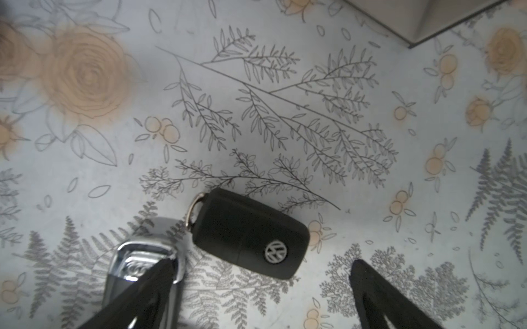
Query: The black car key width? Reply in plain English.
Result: Close to 3.4 cm.
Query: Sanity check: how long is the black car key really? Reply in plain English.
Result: Somewhere around 7.1 cm.
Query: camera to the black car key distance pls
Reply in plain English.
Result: 9.8 cm or so.
